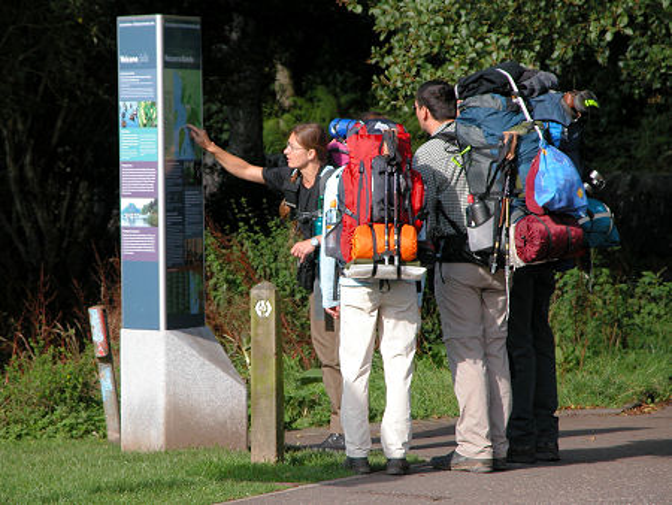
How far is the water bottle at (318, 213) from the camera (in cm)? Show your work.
Endpoints: (318, 196), (317, 236)
Physical span ~ 25.9 cm
Span in pixels = sqrt((318 - 317)**2 + (236 - 196)**2) = 40 px
Focal length ~ 2410 px
Depth = focal length * physical span / span in pixels = 2410 * 25.9 / 40 = 1560.5 cm
